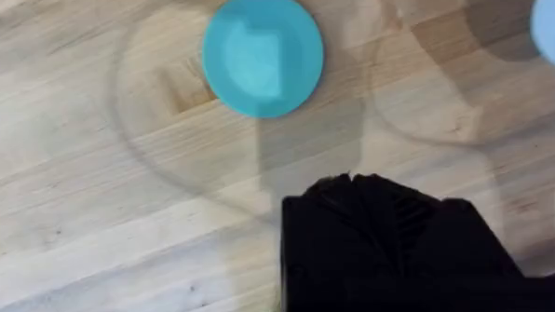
the teal plate at (263, 52) observed depth (cm) = 32
depth order the spot at pixel (116, 38) vs the spot at pixel (368, 191) - farther = spot at pixel (116, 38)
depth of the spot at pixel (192, 124) (cm) = 34
distance from camera to the spot at pixel (148, 69) (cm) = 32
range to the spot at pixel (421, 145) (cm) = 37
